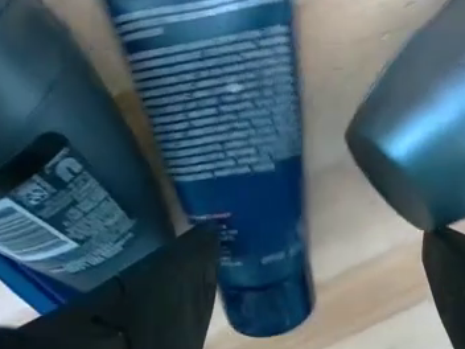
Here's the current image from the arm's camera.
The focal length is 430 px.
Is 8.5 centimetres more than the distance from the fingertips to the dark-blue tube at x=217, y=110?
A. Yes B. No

A.

